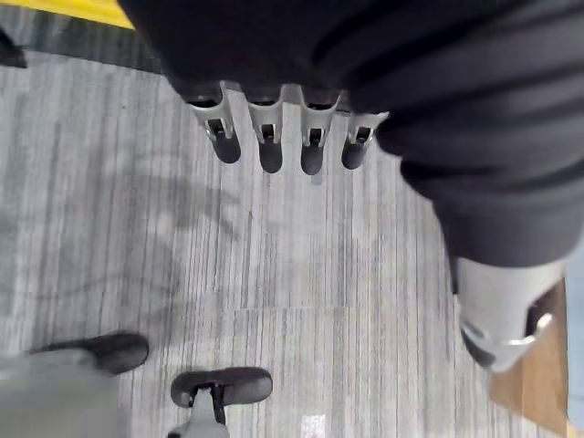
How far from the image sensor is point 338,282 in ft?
2.14

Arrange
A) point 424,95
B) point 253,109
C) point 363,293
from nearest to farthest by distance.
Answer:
point 424,95 < point 253,109 < point 363,293

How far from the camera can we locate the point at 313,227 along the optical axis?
0.65 meters

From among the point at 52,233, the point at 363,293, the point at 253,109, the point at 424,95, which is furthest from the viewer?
the point at 363,293

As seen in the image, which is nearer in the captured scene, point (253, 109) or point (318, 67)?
point (318, 67)

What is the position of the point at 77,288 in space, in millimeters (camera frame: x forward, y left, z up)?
(506, 403, -95)

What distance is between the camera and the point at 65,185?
1.709 ft

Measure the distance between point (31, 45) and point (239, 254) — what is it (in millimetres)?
572

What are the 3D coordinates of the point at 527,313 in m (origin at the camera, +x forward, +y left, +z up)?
(0.078, -0.063, -0.021)

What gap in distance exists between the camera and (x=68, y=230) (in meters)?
0.51

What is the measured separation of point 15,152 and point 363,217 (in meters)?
0.70

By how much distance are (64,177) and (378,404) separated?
2.650ft

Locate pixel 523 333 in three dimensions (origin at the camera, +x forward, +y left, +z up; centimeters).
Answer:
(8.3, -6.5, -2.8)

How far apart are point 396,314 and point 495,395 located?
0.36m

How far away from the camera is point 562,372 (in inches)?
23.60

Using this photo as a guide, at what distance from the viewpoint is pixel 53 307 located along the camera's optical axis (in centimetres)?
49.4

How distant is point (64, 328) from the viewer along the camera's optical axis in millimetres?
496

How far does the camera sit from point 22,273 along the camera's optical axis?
0.48 m

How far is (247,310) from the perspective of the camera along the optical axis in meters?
0.59

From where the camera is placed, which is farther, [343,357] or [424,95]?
[343,357]

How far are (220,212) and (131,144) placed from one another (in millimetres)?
216

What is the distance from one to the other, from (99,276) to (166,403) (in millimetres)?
271
